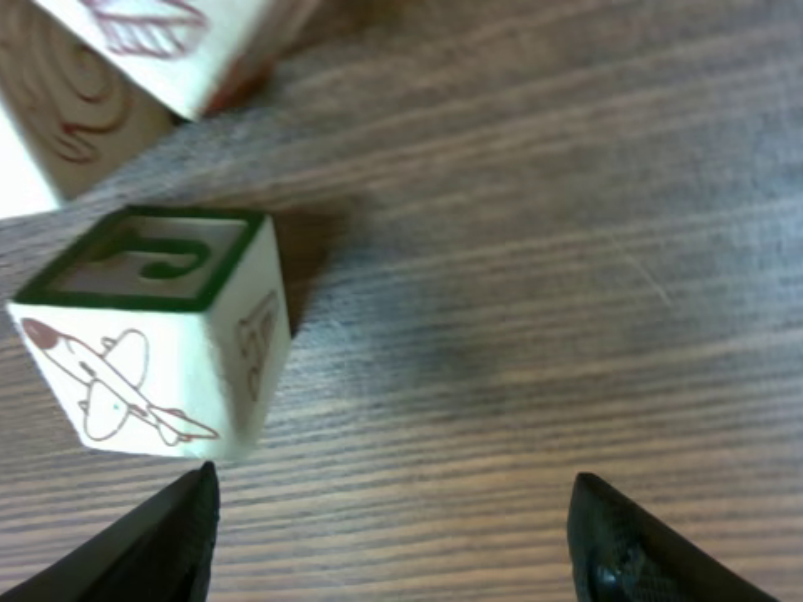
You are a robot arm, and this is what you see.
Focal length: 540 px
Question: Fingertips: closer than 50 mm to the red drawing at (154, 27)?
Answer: no

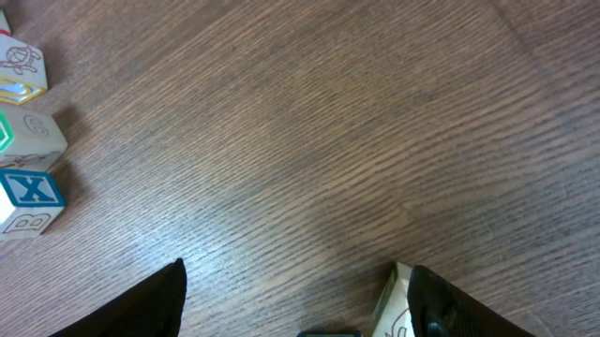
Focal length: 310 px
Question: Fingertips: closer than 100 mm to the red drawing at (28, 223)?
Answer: no

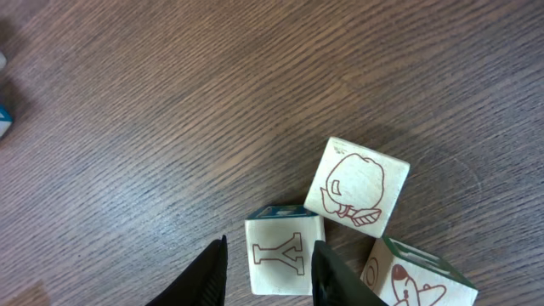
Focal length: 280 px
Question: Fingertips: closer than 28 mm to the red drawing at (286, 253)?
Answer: yes

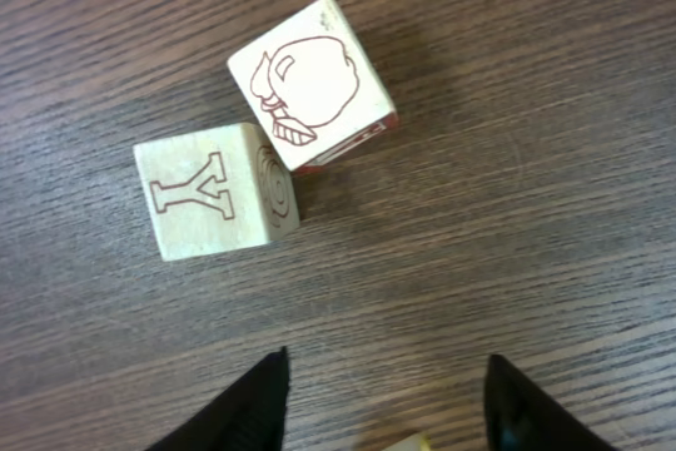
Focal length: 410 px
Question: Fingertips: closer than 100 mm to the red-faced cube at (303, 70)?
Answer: yes

